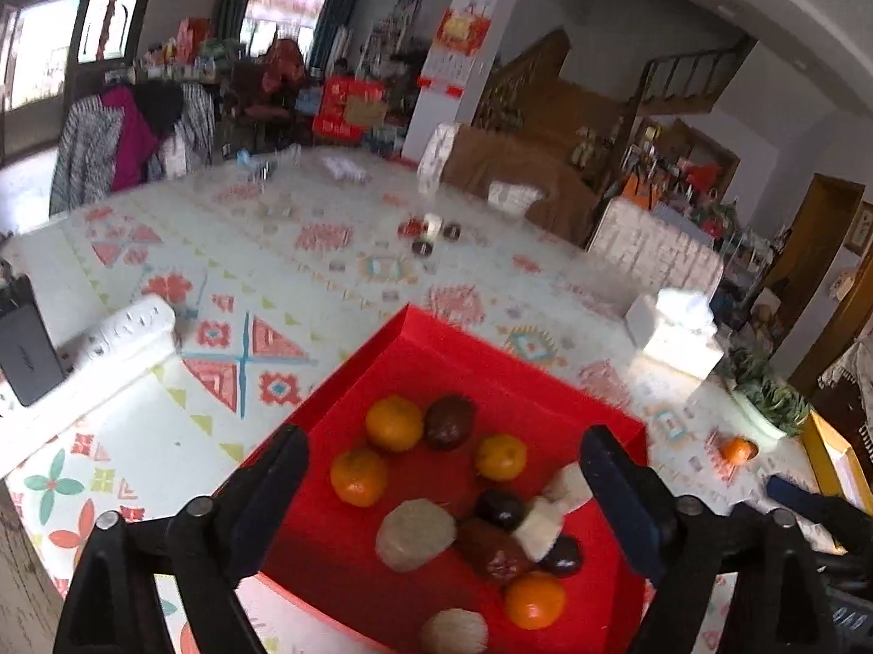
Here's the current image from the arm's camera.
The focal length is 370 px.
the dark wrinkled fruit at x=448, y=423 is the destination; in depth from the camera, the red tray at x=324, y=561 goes farther
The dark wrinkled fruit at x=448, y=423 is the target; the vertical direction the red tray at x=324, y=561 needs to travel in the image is up.
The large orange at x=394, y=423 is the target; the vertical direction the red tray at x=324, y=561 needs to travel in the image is up.
